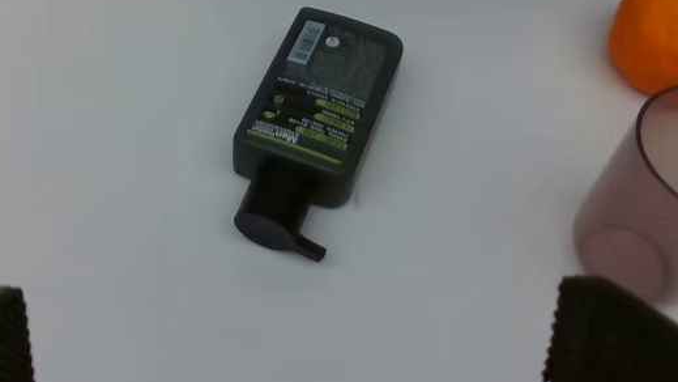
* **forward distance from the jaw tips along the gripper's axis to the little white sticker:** 319 millimeters
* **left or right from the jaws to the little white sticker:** Right
